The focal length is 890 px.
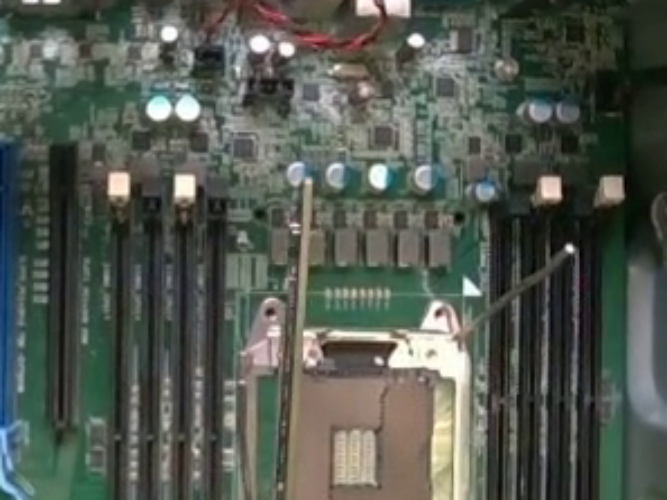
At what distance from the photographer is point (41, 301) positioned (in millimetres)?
279

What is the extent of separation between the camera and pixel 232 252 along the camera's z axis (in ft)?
0.953

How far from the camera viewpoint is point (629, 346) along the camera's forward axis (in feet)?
1.020

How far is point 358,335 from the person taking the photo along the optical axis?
0.960 ft

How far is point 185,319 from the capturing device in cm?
28.3

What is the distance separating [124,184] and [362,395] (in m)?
0.104

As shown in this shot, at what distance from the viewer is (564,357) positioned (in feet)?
0.997

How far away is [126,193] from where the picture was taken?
266mm

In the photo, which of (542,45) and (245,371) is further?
(542,45)

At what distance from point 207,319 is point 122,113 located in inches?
2.89

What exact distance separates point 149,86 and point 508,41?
0.121 metres

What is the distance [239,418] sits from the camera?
288 millimetres

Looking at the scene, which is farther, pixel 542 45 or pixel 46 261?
pixel 542 45

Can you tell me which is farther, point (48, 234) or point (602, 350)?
point (602, 350)

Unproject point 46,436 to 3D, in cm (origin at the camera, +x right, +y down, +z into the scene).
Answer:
(-9.4, 6.1, 27.7)

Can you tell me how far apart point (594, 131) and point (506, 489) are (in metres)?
0.124

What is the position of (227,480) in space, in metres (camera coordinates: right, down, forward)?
(-0.035, 0.076, 0.287)

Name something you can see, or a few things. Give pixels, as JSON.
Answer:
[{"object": "stick", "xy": [293, 404]}]
